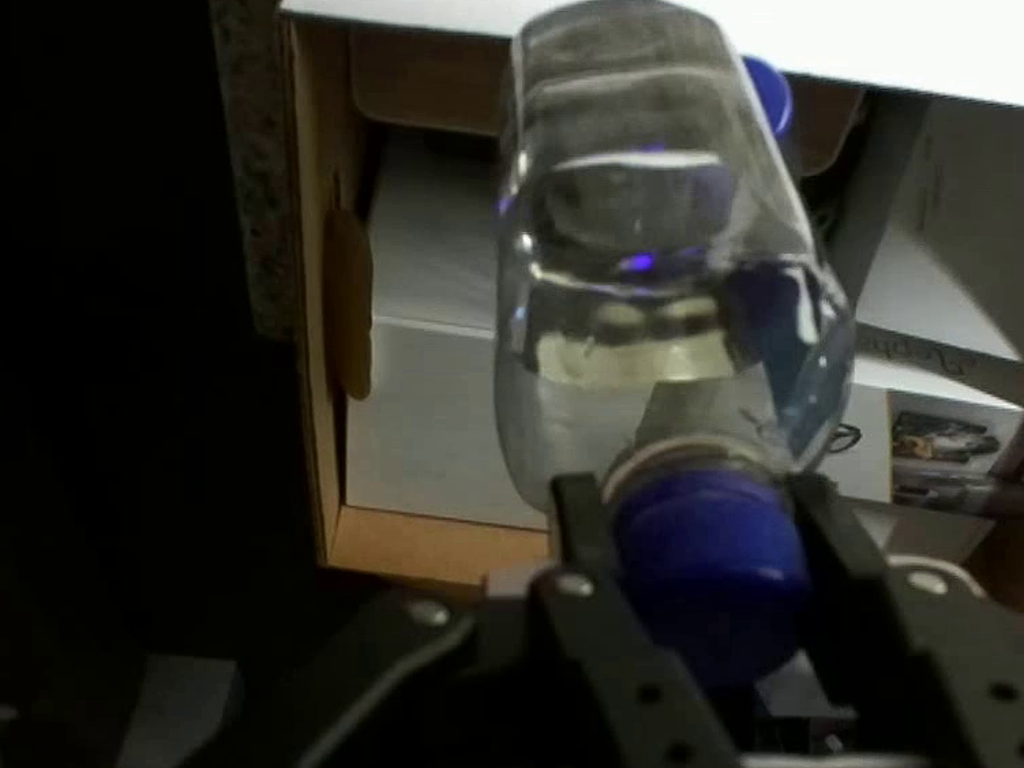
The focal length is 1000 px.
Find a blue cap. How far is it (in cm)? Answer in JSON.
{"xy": [713, 573], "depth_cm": 14.1}
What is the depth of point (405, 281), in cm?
44.8
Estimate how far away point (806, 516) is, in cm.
15.6
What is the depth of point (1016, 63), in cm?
31.2
